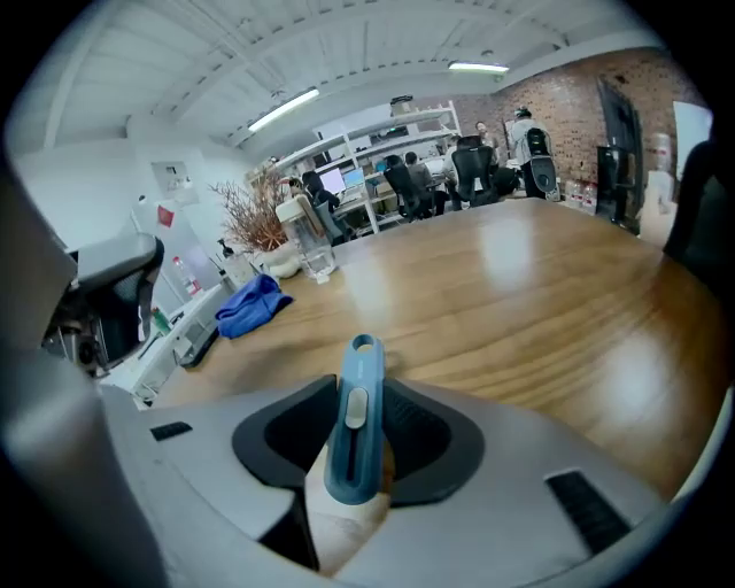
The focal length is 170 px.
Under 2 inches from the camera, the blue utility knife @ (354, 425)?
no
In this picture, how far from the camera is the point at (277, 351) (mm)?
206 millimetres
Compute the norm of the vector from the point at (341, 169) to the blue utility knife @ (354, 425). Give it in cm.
318.5 centimetres
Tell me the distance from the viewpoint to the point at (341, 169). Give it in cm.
245.8 centimetres
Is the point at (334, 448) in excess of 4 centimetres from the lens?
yes
